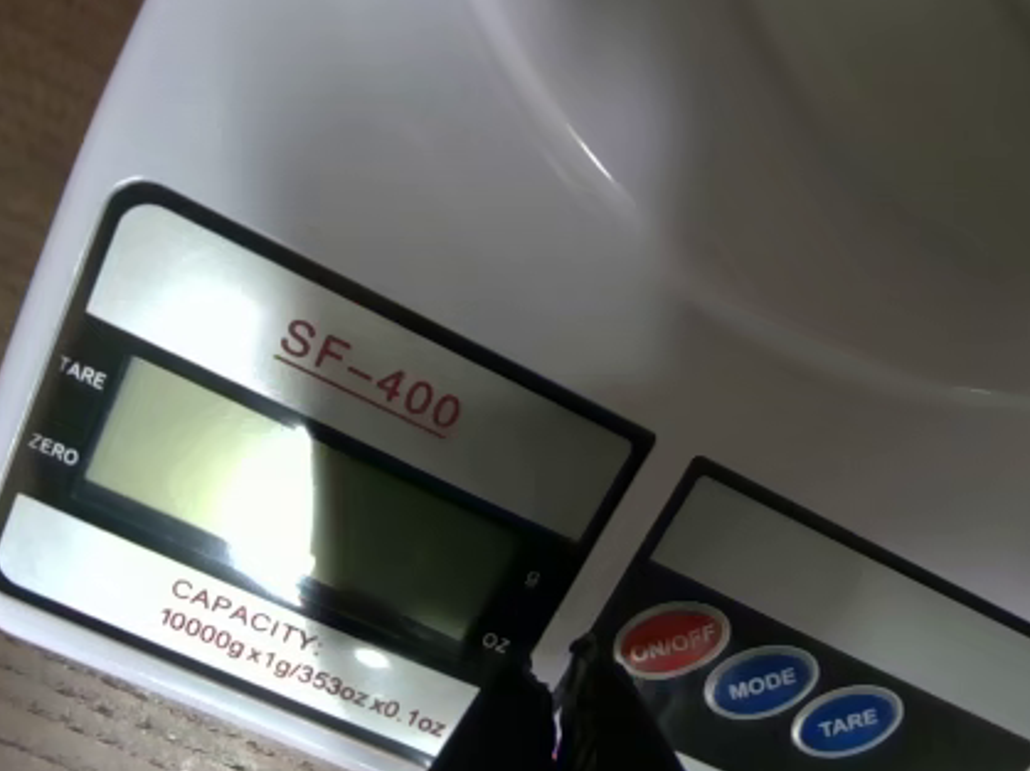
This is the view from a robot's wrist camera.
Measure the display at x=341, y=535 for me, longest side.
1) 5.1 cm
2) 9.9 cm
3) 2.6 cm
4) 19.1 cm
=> 1)
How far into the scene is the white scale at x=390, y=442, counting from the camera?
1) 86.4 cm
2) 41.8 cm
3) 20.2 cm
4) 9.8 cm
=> 4)
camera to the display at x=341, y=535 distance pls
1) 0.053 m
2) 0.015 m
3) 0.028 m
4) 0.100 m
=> 4)
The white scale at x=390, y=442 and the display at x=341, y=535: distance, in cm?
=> 1.4 cm
